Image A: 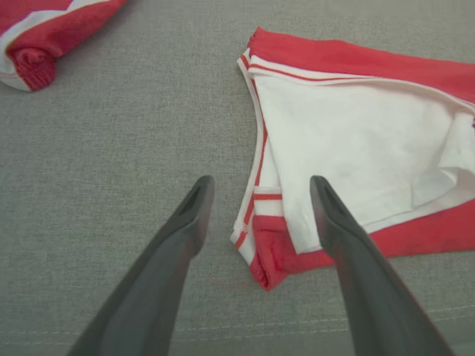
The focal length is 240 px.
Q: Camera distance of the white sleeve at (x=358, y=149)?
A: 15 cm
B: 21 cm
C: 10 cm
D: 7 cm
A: A
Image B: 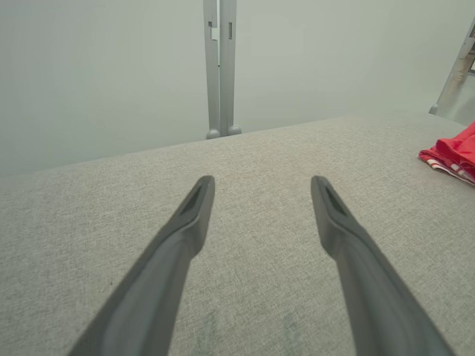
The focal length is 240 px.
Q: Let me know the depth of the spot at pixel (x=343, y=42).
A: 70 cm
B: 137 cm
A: A
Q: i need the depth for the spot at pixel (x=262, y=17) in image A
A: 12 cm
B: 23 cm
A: B
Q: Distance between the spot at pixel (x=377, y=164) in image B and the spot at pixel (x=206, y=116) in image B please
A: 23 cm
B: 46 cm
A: B
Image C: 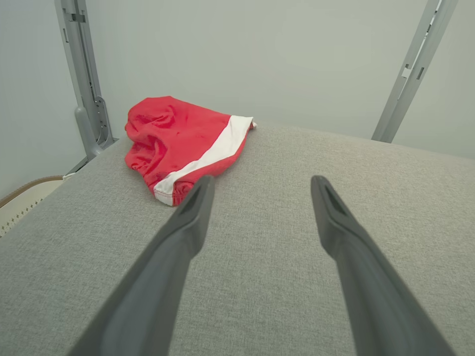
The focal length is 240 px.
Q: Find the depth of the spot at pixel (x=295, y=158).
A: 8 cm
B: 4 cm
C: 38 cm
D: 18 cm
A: C
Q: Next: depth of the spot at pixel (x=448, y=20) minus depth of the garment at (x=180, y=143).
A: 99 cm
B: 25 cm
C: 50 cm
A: B
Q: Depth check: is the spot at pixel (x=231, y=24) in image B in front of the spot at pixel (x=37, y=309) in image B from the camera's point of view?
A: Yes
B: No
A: B
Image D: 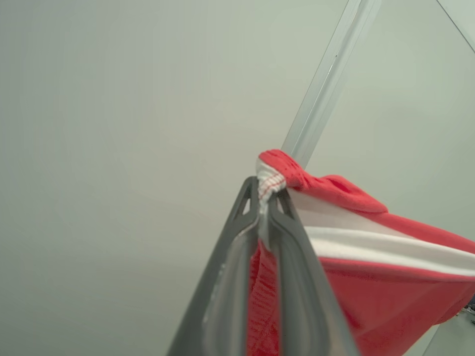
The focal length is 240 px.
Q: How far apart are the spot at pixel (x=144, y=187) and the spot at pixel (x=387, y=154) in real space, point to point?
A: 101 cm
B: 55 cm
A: B
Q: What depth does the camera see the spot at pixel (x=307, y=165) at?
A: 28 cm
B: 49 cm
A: B
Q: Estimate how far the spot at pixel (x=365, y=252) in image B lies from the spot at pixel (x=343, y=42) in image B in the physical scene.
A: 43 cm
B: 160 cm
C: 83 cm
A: C
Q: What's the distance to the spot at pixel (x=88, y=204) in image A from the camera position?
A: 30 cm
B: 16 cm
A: B
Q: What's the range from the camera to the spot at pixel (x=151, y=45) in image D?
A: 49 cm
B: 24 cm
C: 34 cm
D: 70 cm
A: C
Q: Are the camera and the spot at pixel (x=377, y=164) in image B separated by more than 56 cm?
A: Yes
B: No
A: B
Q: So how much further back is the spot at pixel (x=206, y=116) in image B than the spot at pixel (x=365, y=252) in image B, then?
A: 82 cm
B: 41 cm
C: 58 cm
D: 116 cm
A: C
